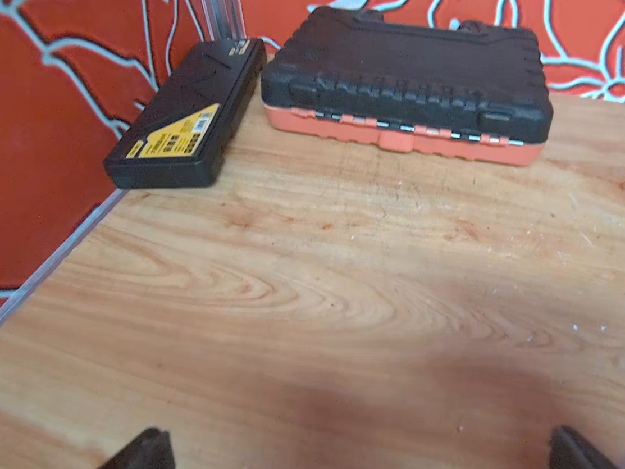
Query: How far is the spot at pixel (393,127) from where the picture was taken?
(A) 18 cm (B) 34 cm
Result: B
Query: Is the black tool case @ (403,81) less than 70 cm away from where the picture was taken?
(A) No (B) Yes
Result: B
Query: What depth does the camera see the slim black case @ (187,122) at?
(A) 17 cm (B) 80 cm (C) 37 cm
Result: C
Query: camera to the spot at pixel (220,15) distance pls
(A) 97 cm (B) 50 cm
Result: B
